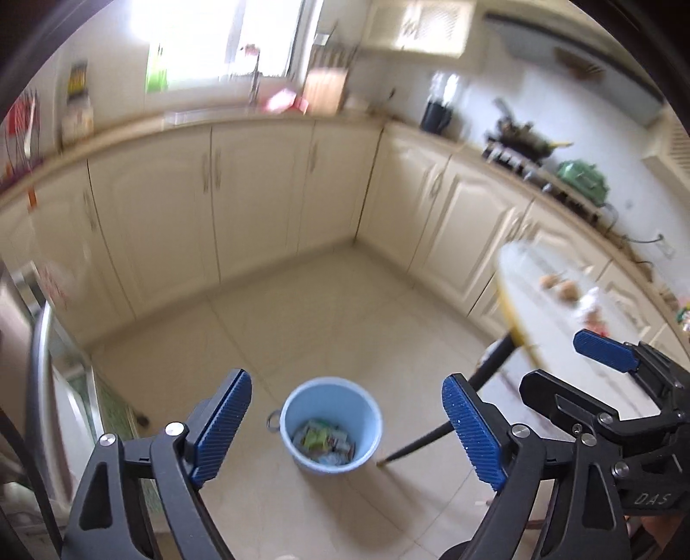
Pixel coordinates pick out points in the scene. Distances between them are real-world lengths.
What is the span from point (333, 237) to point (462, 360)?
99.0 centimetres

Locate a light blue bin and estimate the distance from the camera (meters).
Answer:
(330, 424), 0.901 meters

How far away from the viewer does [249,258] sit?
1278 millimetres

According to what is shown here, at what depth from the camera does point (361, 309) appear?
1.393 meters

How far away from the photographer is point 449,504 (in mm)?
752

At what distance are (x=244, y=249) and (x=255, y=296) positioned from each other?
0.234m

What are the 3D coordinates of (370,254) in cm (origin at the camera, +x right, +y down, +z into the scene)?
(17.6, -32.8, 177.9)

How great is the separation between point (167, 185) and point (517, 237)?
1422mm

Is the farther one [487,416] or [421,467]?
[421,467]

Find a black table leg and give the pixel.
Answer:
(491,371)

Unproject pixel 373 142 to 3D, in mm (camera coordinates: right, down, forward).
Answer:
(160, -871, 1310)

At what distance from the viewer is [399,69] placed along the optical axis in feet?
5.126

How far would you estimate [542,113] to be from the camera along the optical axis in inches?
40.43

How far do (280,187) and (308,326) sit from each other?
633 millimetres

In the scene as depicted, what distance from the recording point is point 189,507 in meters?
0.046

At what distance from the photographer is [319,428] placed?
87.6 cm

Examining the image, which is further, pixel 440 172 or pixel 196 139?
pixel 440 172

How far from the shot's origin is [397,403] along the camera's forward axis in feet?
3.395
